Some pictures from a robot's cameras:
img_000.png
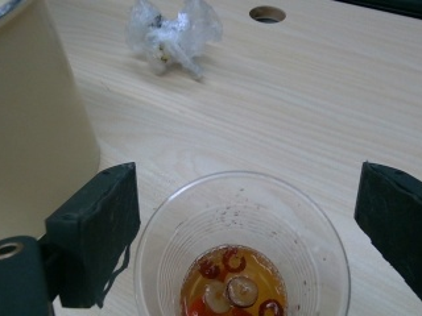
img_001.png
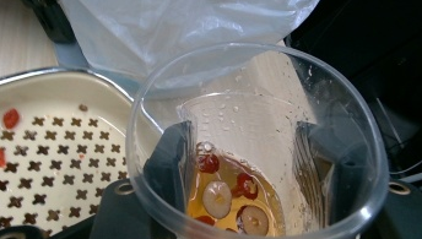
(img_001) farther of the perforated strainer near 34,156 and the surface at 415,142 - The surface at 415,142.
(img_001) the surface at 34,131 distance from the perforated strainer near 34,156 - 16 millimetres.
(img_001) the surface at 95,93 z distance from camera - 188 millimetres.
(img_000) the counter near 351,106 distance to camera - 275 millimetres.
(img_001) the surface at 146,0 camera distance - 209 millimetres.
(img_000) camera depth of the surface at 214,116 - 269 millimetres.
